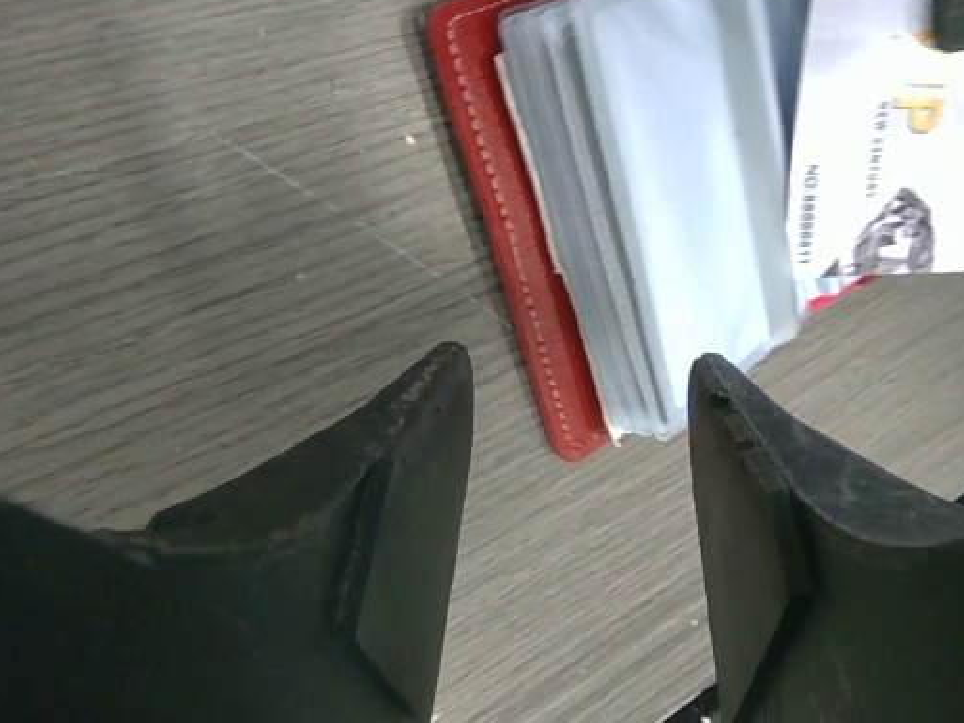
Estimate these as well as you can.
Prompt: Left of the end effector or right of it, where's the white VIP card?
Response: right

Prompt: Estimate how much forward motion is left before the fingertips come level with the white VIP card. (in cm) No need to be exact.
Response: 7

